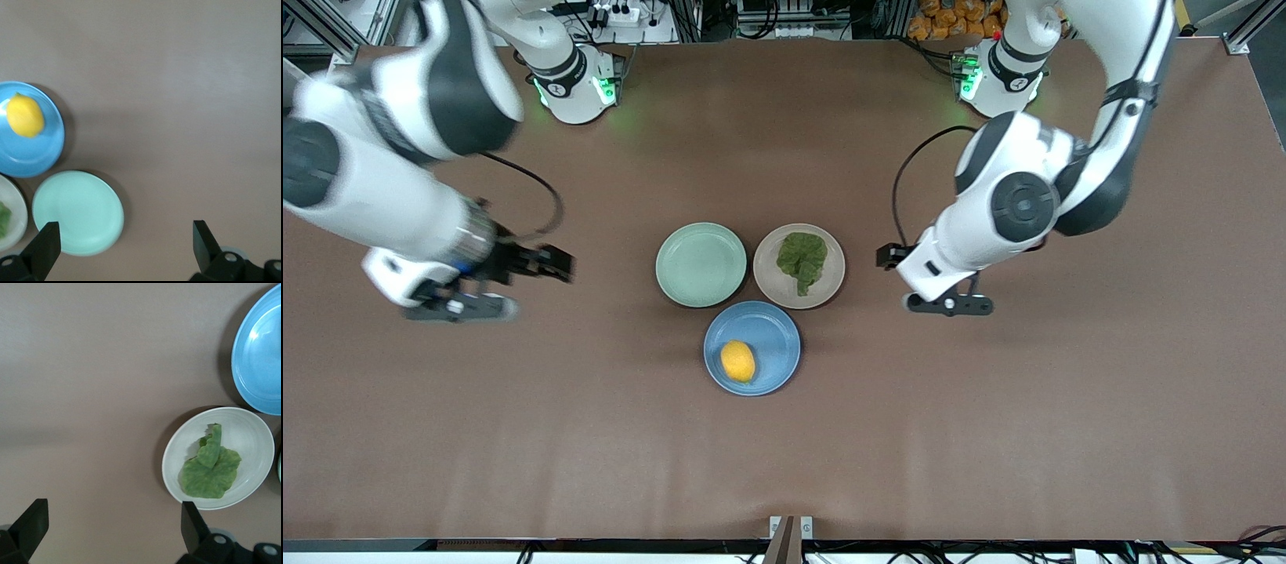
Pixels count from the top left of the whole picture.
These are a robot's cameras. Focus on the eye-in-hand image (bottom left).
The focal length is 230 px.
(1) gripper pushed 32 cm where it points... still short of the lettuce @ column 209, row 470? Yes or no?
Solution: no
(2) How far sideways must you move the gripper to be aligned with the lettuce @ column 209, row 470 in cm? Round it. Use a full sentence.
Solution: The left/right displacement of the lettuce @ column 209, row 470 relative to the tool tip is 15 cm right.
